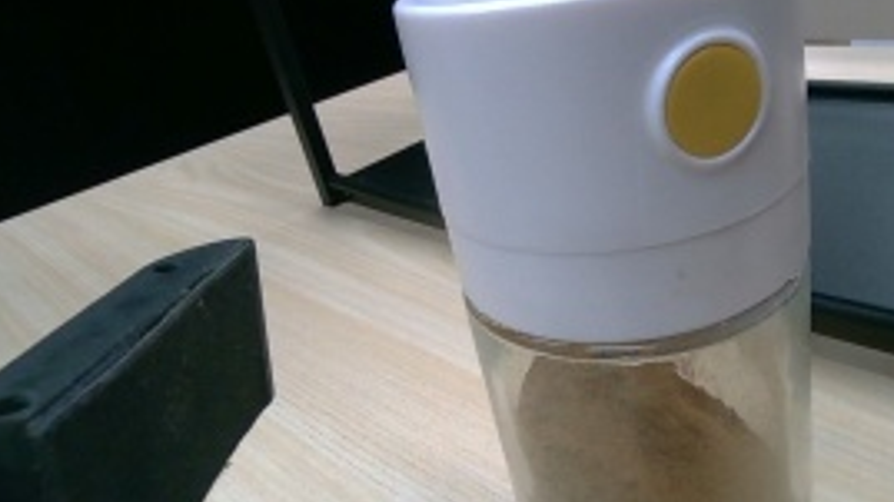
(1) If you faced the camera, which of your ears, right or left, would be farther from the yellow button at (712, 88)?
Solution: right
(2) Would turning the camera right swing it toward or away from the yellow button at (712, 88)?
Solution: toward
